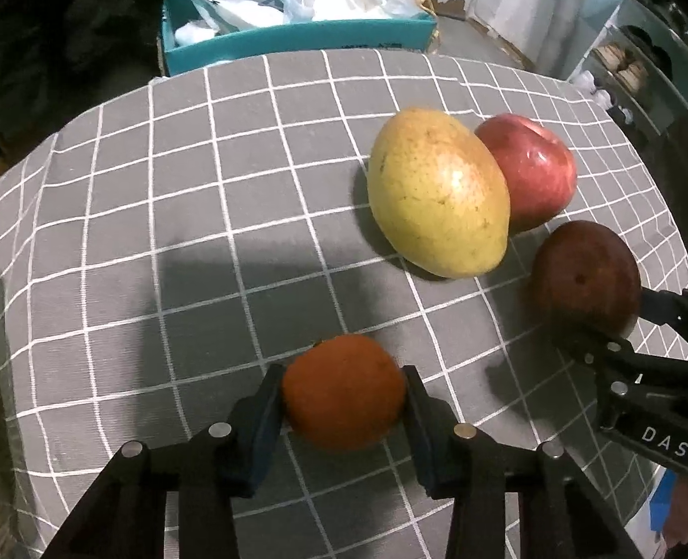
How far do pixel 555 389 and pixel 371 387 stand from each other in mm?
132

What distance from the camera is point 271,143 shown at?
0.541 ft

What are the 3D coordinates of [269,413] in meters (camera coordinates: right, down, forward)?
(-0.022, 0.039, 0.081)

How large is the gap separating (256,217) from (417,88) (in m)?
0.152

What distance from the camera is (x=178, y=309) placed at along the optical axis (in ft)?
0.410

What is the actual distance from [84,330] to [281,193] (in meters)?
0.124

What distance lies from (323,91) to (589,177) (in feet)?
0.843

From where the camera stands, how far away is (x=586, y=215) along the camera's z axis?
0.655 ft

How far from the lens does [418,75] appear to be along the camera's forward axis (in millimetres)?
190

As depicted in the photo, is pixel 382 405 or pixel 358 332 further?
pixel 358 332

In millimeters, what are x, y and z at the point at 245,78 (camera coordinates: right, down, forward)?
(-64, -134, 163)

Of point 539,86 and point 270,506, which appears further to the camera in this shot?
point 539,86

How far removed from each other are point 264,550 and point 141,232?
0.164 metres

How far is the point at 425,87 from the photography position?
192 millimetres

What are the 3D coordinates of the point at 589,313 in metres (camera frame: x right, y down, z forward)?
(0.119, 0.015, 0.112)

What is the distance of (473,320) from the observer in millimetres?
153

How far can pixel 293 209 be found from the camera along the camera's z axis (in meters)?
0.156

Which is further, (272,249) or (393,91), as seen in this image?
(393,91)

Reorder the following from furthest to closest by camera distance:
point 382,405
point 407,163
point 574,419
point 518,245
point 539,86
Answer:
point 539,86 > point 518,245 > point 574,419 > point 407,163 > point 382,405

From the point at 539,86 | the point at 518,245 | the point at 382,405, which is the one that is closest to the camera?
the point at 382,405

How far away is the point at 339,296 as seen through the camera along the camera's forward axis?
14.6 centimetres

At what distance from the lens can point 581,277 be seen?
11.9cm

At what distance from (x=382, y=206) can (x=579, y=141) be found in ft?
0.921
